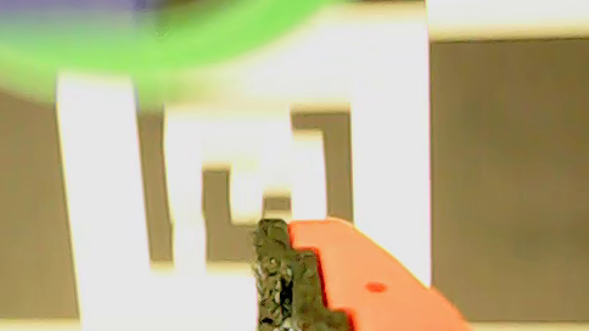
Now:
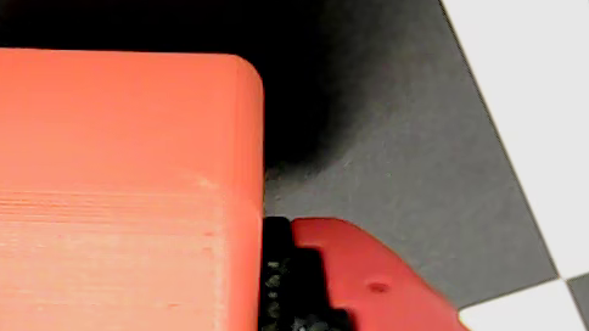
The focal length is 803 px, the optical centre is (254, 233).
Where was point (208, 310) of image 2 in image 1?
out of view
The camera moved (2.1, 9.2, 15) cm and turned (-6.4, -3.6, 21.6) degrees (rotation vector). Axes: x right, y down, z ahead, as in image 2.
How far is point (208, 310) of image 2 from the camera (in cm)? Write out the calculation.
Match in image 1: out of view, so can't triangulate
Depth ≈ 9.0 cm
